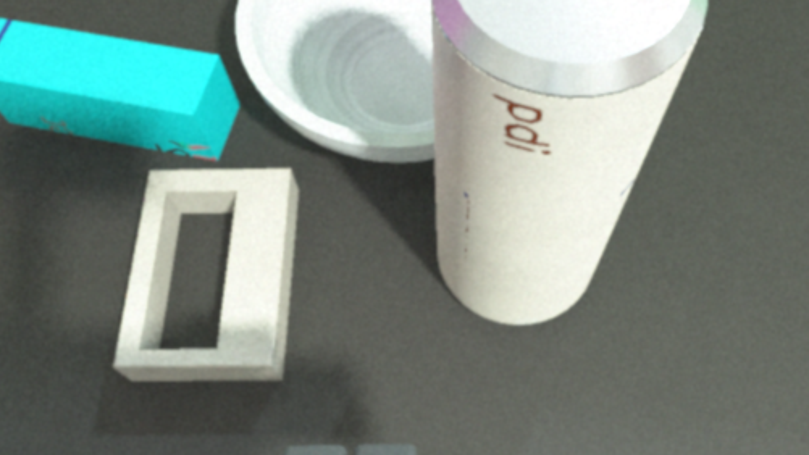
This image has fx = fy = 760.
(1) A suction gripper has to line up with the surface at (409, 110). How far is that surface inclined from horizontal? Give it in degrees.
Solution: 0
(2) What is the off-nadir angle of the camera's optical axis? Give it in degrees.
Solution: 26
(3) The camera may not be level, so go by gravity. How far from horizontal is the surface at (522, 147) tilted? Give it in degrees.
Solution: 90
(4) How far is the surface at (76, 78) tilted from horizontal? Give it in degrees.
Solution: 0
